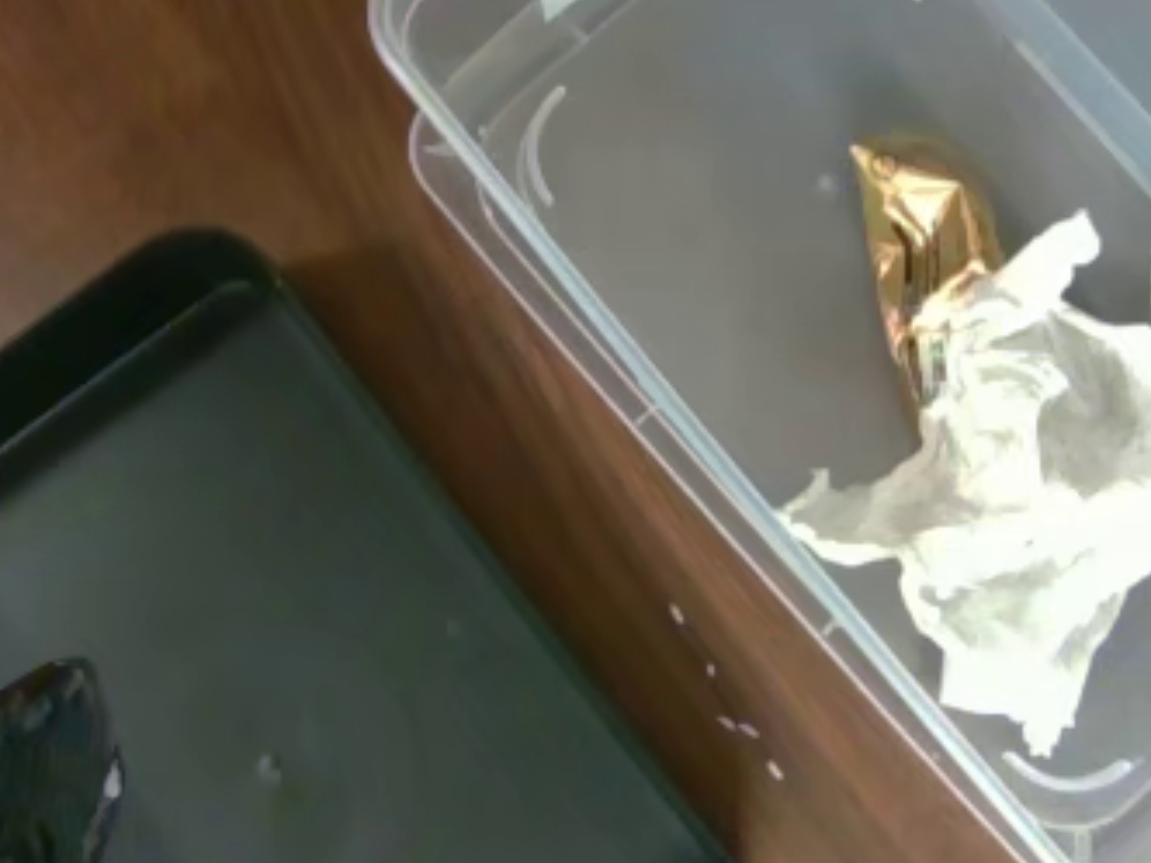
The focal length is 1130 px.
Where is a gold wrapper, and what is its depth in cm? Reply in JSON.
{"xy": [927, 213], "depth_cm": 33.1}
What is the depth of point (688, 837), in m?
0.33
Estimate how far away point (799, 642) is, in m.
0.34
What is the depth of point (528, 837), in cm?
33.1
